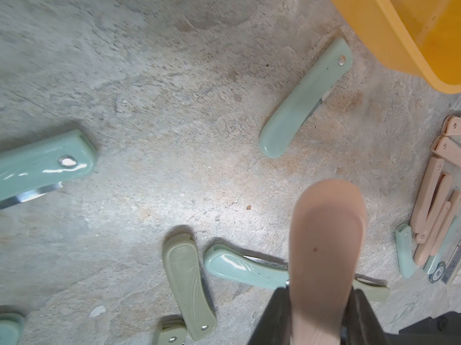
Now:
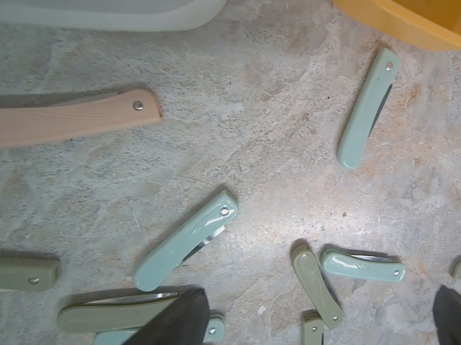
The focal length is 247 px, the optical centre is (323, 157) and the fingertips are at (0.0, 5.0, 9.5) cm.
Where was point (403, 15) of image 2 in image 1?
[382, 3]
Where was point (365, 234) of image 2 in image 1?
[266, 235]
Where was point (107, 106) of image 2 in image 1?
out of view
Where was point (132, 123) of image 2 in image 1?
out of view
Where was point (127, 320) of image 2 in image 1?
out of view
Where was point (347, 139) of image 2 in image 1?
[275, 122]
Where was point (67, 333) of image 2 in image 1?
out of view
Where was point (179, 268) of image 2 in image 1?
out of view
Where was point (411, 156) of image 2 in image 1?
[335, 164]
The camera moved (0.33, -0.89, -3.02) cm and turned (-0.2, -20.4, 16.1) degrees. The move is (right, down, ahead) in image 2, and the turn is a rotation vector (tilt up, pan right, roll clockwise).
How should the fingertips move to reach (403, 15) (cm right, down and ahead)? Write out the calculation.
Same point in image 1: (382, 3)
Lens distortion: small
With the camera's turn undone = (382, 3) rotated by (0.2, 20.4, -16.1) degrees = (432, -43)
Disparity in y = -43 - 15 = -58 px
Pixels from centre = -43 - 157 = -200 px
Depth = (focal length * move down - pixels from centre * move ahead) / disparity = (247 * (-0.89) - (-200) * (-3.02)) / (-58) = (-219.83 - 604) / (-58) = -823.83 / (-58) = 14.2 cm
Right of the camera ~ 4.6 cm
Down from the camera ~ -7.7 cm
Offset = (right, down, depth) - fingertips = (4.6, -7.7, 14.2) - (0.0, 5.0, 9.5) = (4.6, -12.7, 4.7) cm
Would closing now pinch that exact spot? no
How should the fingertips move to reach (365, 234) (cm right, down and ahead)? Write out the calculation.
Same point in image 1: (266, 235)
Lens distortion: small, but non-square pixels can throw off triangulation
Depth ~ 24.8 cm
Right of the camera ~ 4.3 cm
Down from the camera ~ 7.3 cm
Offset = (right, down, depth) - fingertips = (4.3, 7.3, 24.8) - (0.0, 5.0, 9.5) = (4.3, 2.3, 15.3) cm
Would closing now pinch that exact spot? no
